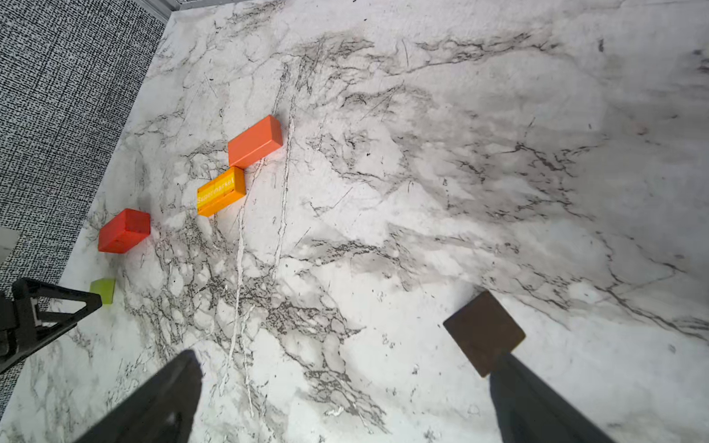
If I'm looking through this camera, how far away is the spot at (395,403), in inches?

7.8 in.

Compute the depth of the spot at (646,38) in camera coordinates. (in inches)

Its depth is about 6.6 in.

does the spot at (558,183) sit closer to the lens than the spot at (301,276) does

Yes.

